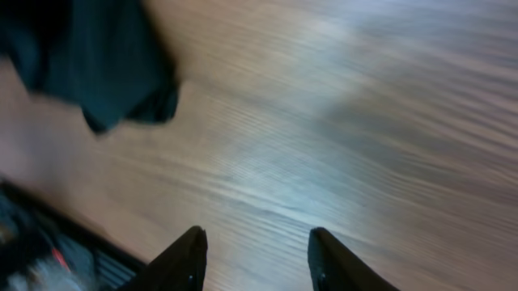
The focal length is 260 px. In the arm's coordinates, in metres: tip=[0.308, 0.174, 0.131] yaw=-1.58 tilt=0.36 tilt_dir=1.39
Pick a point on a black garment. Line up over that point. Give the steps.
Black garment: at (79, 45)
Where the gripper would land: (316, 128)
Gap right in the picture ≈ -0.257 m
Gap up in the picture ≈ 0.066 m
Picture right, in the arm's axes = (cos(yaw), sin(yaw)) = (cos(-1.58), sin(-1.58)) = (-0.009, -1.000)
Picture up, in the arm's axes = (-sin(yaw), cos(yaw)) = (1.000, -0.009)
Move = gap right * picture right + gap up * picture up = -0.257 * (-0.009, -1.000) + 0.066 * (1.000, -0.009) = (0.068, 0.256) m
Target = tip + move = (0.308, 0.174) + (0.068, 0.256) = (0.376, 0.430) m
Distance to move = sqrt(0.068^2 + 0.256^2) = 0.265 m
Lined up before moving (within 0.02 m)? 0.265 >= 0.02, so no
